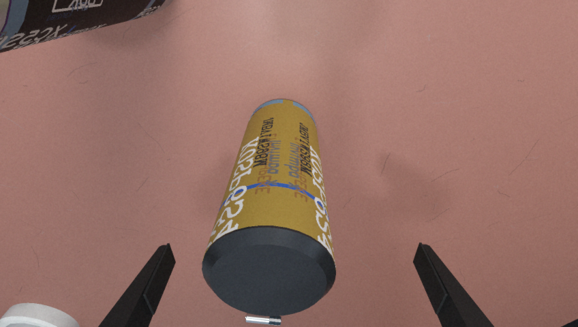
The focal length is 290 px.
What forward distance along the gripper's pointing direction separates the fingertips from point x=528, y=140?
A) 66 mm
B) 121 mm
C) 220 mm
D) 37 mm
B) 121 mm

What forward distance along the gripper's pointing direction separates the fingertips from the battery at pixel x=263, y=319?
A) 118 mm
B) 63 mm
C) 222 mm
A) 118 mm

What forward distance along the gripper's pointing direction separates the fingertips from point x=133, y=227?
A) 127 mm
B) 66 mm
A) 127 mm

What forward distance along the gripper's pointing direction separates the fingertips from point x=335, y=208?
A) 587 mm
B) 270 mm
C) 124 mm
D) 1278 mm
C) 124 mm

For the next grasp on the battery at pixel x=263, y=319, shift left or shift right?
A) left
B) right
A) left

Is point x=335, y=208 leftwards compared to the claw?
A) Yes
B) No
B) No

